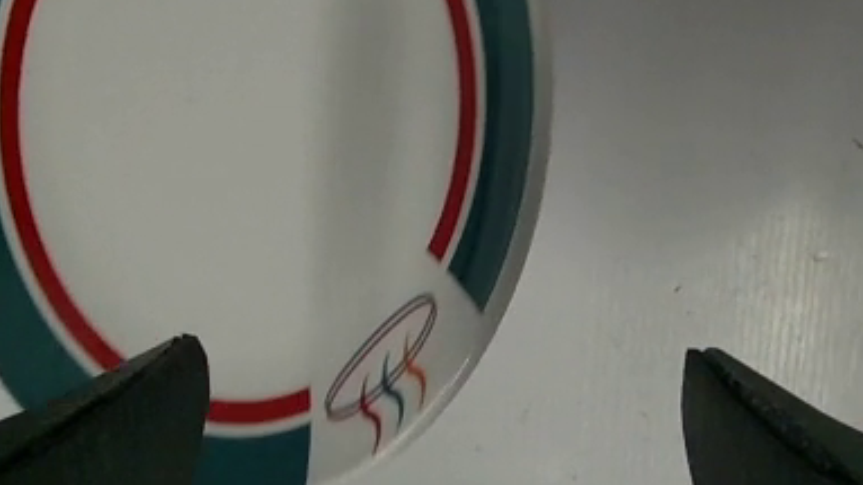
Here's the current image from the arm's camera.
Q: Which half of the photo could you skip when looking for the part of the plate seen at <237, 82>, right or left?
A: Right.
Q: Dragging the plate seen at <237, 82> to the right in the image: toward the centre or away from the centre?
A: Toward the centre.
